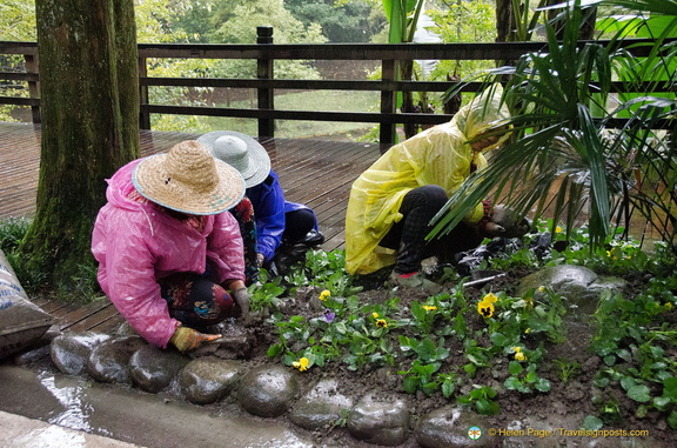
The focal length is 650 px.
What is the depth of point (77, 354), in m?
2.941
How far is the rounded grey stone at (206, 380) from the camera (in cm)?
263.3
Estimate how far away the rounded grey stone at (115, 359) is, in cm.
282.2
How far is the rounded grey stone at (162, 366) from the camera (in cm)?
273.8
